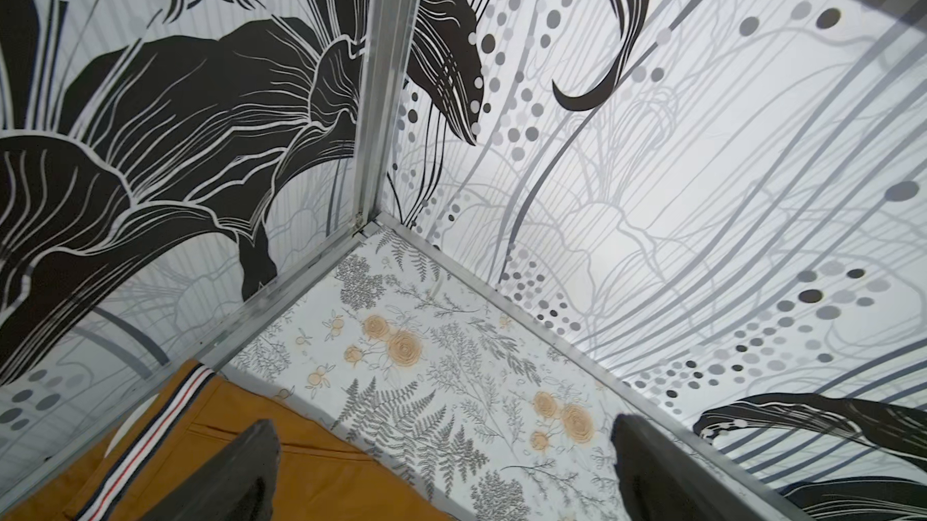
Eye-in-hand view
How big is the gap between the gripper tips and the striped waistband seen at x=158, y=432?
=> 0.328 meters
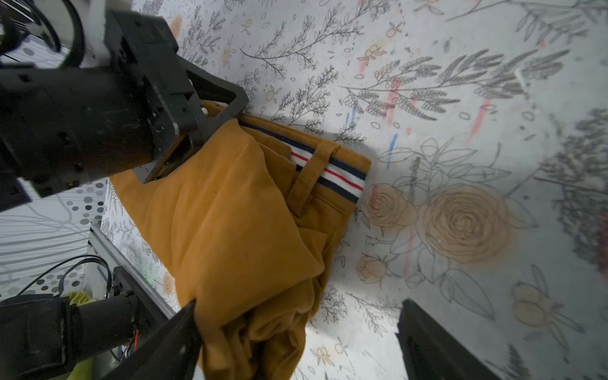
How big is the gap between the gripper tips and the striped waistband seen at x=328, y=167?
=> 0.085 meters
